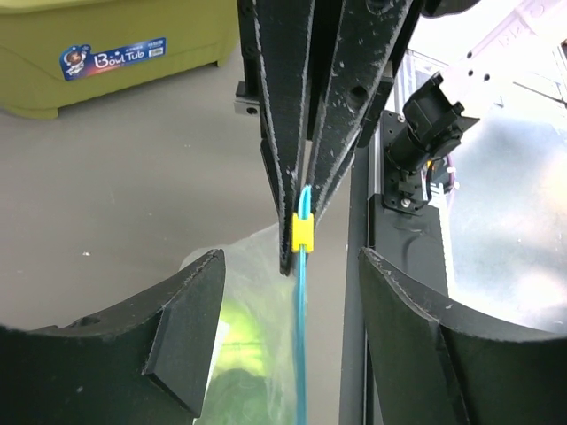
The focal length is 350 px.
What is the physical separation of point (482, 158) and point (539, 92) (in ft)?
1.192

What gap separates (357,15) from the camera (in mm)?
113

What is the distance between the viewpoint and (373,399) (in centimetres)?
39.4

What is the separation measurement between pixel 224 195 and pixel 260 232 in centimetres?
6.8

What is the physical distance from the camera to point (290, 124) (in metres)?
0.136

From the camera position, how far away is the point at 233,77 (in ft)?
1.773

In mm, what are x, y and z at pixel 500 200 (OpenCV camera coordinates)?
(377, -22, 610)

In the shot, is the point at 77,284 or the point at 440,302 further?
the point at 77,284

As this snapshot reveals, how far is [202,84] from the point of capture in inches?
20.28

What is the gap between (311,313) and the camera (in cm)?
41.4

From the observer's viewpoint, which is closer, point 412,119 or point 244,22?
point 244,22

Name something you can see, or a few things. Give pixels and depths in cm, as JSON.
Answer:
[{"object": "yellow slider", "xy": [303, 233], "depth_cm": 14.4}]

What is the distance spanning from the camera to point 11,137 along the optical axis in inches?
15.41

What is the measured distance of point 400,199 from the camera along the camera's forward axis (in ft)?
1.715

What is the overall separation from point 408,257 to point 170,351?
452 mm

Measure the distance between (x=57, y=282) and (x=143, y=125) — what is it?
220 millimetres

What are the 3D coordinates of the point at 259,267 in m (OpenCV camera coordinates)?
(-0.034, 0.064, 0.404)

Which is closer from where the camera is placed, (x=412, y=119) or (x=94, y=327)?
(x=94, y=327)
